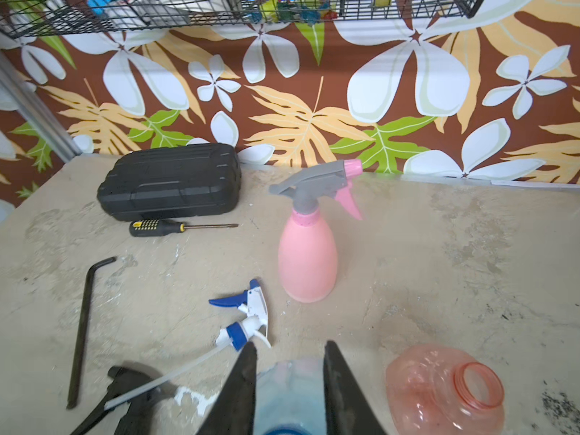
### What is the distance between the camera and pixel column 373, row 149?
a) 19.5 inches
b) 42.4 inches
a

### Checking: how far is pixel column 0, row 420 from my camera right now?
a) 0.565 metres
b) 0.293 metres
b

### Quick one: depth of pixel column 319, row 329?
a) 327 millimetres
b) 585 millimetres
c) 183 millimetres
a

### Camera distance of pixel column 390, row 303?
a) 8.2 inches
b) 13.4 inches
b

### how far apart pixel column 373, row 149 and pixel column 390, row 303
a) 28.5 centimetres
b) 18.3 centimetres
a

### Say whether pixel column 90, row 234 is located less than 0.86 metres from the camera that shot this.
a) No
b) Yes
b

